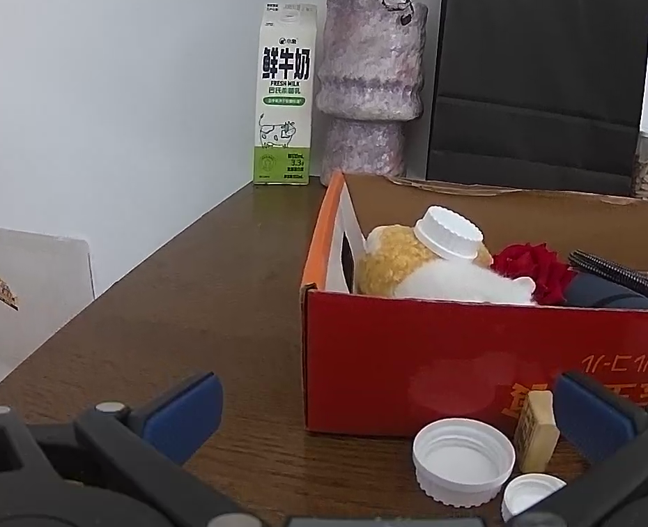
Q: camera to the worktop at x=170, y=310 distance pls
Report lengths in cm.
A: 33.7 centimeters
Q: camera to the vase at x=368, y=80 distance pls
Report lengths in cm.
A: 57.1 centimeters
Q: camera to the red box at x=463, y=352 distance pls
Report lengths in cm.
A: 20.0 centimeters
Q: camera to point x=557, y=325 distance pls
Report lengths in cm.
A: 19.2 centimeters
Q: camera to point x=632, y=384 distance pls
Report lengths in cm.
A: 20.1 centimeters
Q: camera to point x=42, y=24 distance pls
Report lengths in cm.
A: 74.8 centimeters
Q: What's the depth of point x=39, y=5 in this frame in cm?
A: 73.7 centimeters
